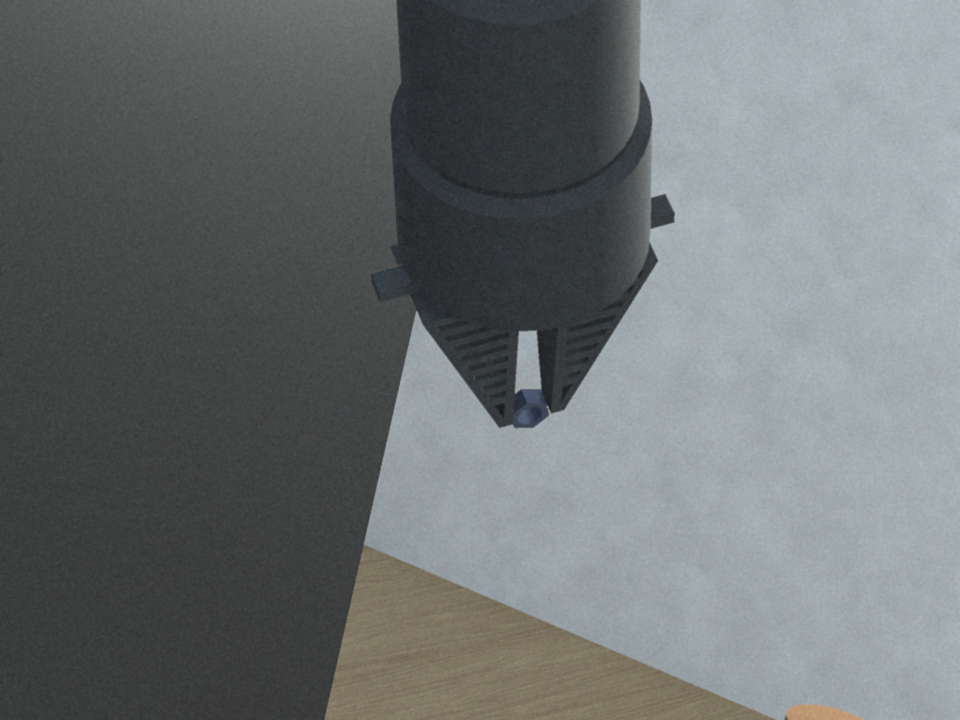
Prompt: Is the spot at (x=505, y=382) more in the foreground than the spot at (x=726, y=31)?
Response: Yes.

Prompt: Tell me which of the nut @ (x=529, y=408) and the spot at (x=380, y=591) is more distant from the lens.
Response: The spot at (x=380, y=591).

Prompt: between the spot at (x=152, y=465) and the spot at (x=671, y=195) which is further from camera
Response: The spot at (x=671, y=195).

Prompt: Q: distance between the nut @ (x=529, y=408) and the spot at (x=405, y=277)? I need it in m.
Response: Approx. 0.10 m.

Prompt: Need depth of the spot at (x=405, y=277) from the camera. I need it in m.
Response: Approx. 1.22 m.

